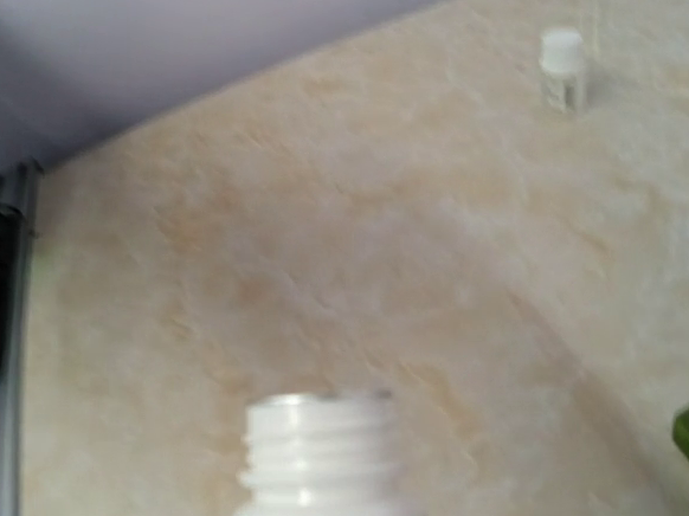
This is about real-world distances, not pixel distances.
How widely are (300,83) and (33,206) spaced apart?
28.8 centimetres

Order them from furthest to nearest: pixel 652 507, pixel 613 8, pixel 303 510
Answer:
pixel 613 8
pixel 652 507
pixel 303 510

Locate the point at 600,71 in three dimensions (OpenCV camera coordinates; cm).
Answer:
(21.3, -15.5, 47.0)

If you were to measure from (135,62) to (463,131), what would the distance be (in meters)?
0.37

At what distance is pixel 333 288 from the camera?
1.193ft

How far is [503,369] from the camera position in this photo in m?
0.29

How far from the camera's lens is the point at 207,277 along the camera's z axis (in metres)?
0.40

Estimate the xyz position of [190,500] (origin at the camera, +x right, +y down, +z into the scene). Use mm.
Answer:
(-76, 119, 279)

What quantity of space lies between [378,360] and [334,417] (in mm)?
238

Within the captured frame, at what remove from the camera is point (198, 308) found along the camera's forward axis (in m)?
0.38

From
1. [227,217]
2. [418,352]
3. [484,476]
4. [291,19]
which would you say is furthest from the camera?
[291,19]

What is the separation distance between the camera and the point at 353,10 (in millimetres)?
675

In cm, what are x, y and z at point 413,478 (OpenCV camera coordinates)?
(3.1, 9.9, 26.2)

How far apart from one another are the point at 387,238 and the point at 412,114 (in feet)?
0.49

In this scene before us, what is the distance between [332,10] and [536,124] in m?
0.33

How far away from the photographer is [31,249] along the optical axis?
48.9 cm

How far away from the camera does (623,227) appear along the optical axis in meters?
0.34

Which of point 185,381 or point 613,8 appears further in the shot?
point 613,8

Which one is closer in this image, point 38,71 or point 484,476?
point 484,476

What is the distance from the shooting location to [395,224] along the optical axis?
1.288 ft

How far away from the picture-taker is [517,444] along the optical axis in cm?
26.1

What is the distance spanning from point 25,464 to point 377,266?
0.24 m

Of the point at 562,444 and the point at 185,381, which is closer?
the point at 562,444
